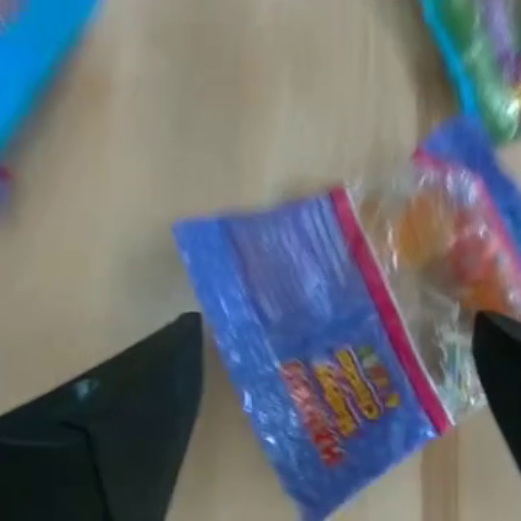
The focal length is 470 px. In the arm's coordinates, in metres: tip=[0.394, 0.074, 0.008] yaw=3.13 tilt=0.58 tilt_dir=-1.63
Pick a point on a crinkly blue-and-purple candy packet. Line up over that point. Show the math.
Crinkly blue-and-purple candy packet: pixel (381, 326)
Spot straight below the gripper: (349, 341)
Gap right in the image ≈ 0.008 m
Gap up in the image ≈ 0.004 m
Image right, in the arm's axes = (cos(yaw), sin(yaw)) = (cos(3.13), sin(3.13)) = (-1.000, 0.012)
Image up, in the arm's axes = (-sin(yaw), cos(yaw)) = (-0.012, -1.000)
Move = gap right × image right + gap up × image up = 0.008 × (-1.000, 0.012) + 0.004 × (-0.012, -1.000) = (-0.008, -0.004) m
Target = tip + move = (0.394, 0.074) + (-0.008, -0.004) = (0.386, 0.070) m
Length of the move = √((-0.008)² + (-0.004)²) = 0.009 m
Lined up before moving (within 0.02 m)? 0.009 < 0.02, so yes
